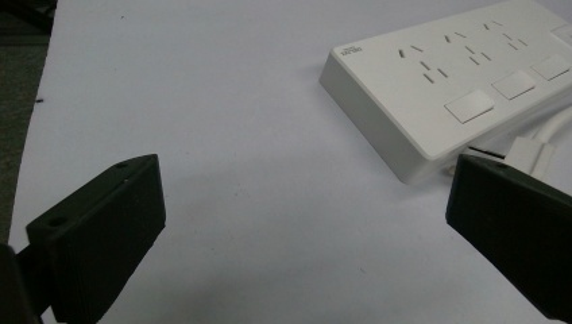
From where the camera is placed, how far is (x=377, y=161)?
0.542 feet

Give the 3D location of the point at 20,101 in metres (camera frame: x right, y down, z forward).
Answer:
(-0.695, -0.158, 0.761)

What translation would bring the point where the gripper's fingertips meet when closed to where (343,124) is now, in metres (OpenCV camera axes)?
(0.024, -0.024, 0.064)

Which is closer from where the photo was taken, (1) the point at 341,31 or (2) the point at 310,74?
(2) the point at 310,74

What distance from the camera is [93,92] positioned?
0.160 meters

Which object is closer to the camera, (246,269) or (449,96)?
(246,269)

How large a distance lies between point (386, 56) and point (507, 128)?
3.53 inches

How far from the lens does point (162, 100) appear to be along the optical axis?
16.5 centimetres

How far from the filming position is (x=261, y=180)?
5.83 inches

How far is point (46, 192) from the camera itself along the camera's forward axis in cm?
12.8

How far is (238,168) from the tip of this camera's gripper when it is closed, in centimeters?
5.2

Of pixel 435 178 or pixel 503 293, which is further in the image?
pixel 435 178

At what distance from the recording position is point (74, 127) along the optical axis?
0.147 m

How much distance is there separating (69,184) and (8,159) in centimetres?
76.9

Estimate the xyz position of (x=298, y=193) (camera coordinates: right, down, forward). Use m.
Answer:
(0.006, 0.016, 0.147)

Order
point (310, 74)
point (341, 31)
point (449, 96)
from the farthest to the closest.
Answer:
1. point (341, 31)
2. point (310, 74)
3. point (449, 96)

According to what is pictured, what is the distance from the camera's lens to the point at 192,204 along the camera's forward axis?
0.136 m

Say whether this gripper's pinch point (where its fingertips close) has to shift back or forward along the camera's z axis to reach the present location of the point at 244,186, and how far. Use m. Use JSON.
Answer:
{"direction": "forward", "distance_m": 0.033}

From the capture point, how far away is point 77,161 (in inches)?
5.43

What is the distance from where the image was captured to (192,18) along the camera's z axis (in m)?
0.208

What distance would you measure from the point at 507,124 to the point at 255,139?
0.151m

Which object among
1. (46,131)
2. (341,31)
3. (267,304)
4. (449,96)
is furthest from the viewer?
(341,31)

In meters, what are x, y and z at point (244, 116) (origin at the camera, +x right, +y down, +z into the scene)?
(-0.024, -0.026, 0.168)

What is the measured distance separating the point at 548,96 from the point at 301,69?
6.12 inches

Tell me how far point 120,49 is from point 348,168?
15.6 centimetres

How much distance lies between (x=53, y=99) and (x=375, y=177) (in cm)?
17.7

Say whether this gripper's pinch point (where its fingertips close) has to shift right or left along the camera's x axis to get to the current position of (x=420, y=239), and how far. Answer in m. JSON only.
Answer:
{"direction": "right", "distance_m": 0.056}
